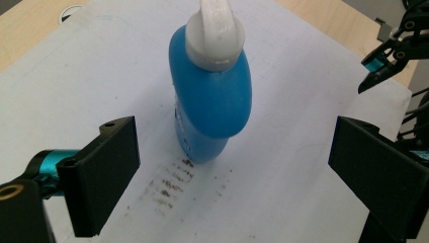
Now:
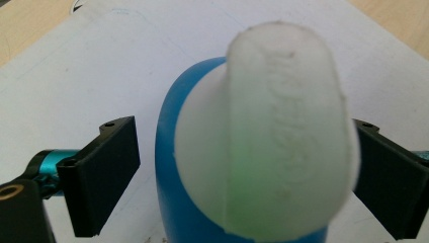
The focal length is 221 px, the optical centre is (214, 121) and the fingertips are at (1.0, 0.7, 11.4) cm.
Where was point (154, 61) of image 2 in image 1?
[137, 53]
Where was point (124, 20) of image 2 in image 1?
[109, 24]
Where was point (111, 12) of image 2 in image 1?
[97, 18]
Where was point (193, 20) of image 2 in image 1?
[164, 21]
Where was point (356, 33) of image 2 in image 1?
[284, 24]
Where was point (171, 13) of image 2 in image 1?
[146, 17]
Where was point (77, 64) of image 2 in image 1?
[74, 60]
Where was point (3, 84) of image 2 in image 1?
[12, 80]
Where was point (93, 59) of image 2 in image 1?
[87, 55]
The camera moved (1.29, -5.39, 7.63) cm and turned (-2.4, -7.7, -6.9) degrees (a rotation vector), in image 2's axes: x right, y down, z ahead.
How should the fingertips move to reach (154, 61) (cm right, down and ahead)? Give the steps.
Match in image 1: (137, 53)
Lens distortion: small
Corrected for the turn = (137, 53) rotated by (2.4, 7.7, 6.9) degrees = (177, 38)
Disparity in x = 177 - 154 = 23 px
Pixels from centre = 177 - 214 = -37 px
Depth = (focal length × move right - pixels from centre × move ahead) / disparity = (221 × 1.29 - (-37) × 7.63) / 23 = (285.09 - (-282.31)) / 23 = 567.4 / 23 = 24.7 cm
Right of the camera = (x - centre x) × depth / focal length = (154 - 214) × 24.7 / 221 = -6.7 cm
Down from the camera = (y - centre y) × depth / focal length = (61 - 121) × 24.7 / 221 = -6.7 cm
Offset = (right, down, depth) - fingertips = (-6.7, -6.7, 24.7) - (1.0, 0.7, 11.4) = (-7.7, -7.4, 13.3) cm
If I closed now, would that point be between the fingertips? no
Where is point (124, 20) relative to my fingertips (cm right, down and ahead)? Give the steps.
Match in image 1: (109, 24)
Lens distortion: small
Corrected for the turn = (109, 24) rotated by (2.4, 7.7, 6.9) degrees = (154, 8)
Disparity in x = 154 - 124 = 30 px
Pixels from centre = 154 - 214 = -60 px
Depth = (focal length × move right - pixels from centre × move ahead) / disparity = (221 × 1.29 - (-60) × 7.63) / 30 = (285.09 - (-457.8)) / 30 = 742.89 / 30 = 24.8 cm
Right of the camera = (x - centre x) × depth / focal length = (124 - 214) × 24.8 / 221 = -10.1 cm
Down from the camera = (y - centre y) × depth / focal length = (20 - 121) × 24.8 / 221 = -11.3 cm
Offset = (right, down, depth) - fingertips = (-10.1, -11.3, 24.8) - (1.0, 0.7, 11.4) = (-11.1, -12.0, 13.4) cm
If I closed now, would that point be between the fingertips? no
